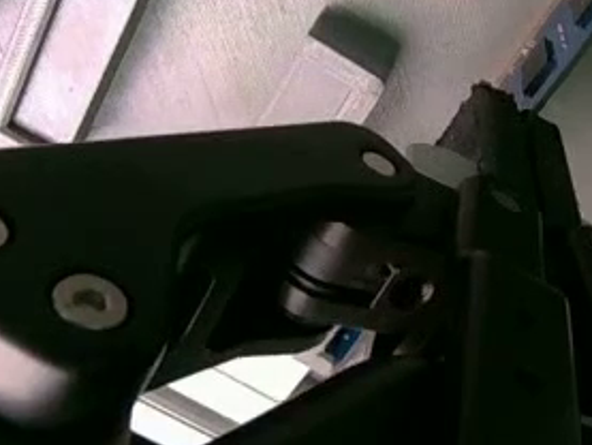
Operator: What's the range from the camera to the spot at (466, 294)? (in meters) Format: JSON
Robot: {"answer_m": 0.094}
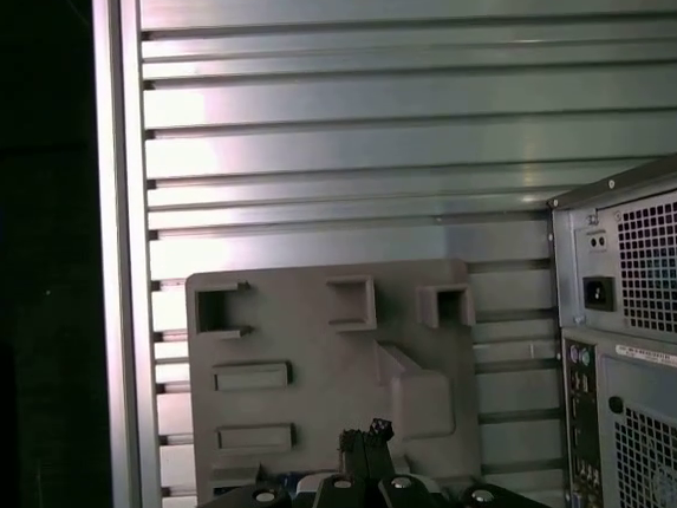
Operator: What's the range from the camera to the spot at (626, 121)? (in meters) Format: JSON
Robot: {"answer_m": 0.380}
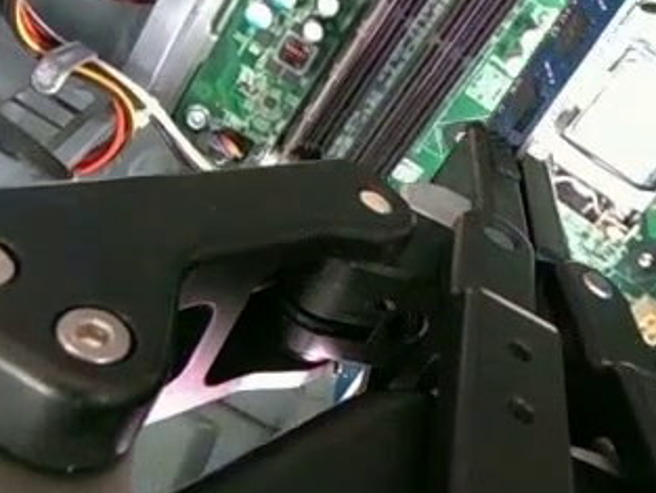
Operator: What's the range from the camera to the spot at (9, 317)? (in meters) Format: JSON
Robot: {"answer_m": 0.075}
